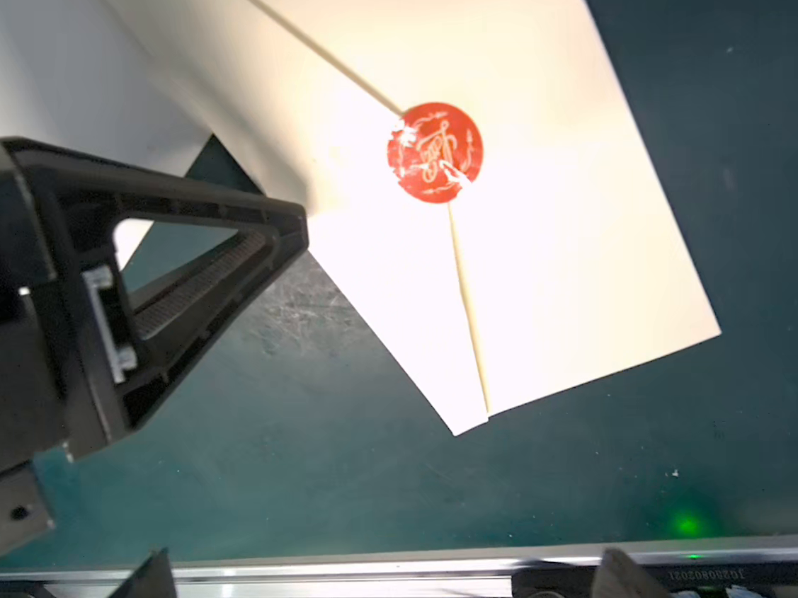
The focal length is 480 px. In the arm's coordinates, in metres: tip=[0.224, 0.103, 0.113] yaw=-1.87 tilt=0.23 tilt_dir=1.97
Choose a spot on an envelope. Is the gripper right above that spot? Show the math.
Envelope: at (576, 250)
Going straight down, the gripper lands at: (427, 288)
Offset right in the picture ≈ 0.050 m
Offset up in the picture ≈ 0.020 m
Picture right, in the arm's axes = (cos(yaw), sin(yaw)) = (cos(-1.87), sin(-1.87)) = (-0.295, -0.956)
Picture up, in the arm's axes = (-sin(yaw), cos(yaw)) = (0.956, -0.295)
Move = offset right * picture right + offset up * picture up = 0.050 * (-0.295, -0.956) + 0.020 * (0.956, -0.295) = (0.004, -0.054) m
New position = tip + move = (0.224, 0.103) + (0.004, -0.054) = (0.228, 0.049) m
Length of the move = sqrt(0.004^2 + (-0.054)^2) = 0.054 m
Lined up (within 0.02 m)? 0.054 >= 0.02, so no
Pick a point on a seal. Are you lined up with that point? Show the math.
Seal: at (433, 153)
Going straight down, the gripper lands at: (427, 288)
Offset right in the picture ≈ -0.001 m
Offset up in the picture ≈ 0.049 m
Picture right, in the arm's axes = (cos(yaw), sin(yaw)) = (cos(-1.87), sin(-1.87)) = (-0.295, -0.956)
Picture up, in the arm's axes = (-sin(yaw), cos(yaw)) = (0.956, -0.295)
Move = offset right * picture right + offset up * picture up = -0.001 * (-0.295, -0.956) + 0.049 * (0.956, -0.295) = (0.047, -0.013) m
New position = tip + move = (0.224, 0.103) + (0.047, -0.013) = (0.271, 0.090) m
Length of the move = sqrt(0.047^2 + (-0.013)^2) = 0.049 m
Lined up (within 0.02 m)? 0.049 >= 0.02, so no
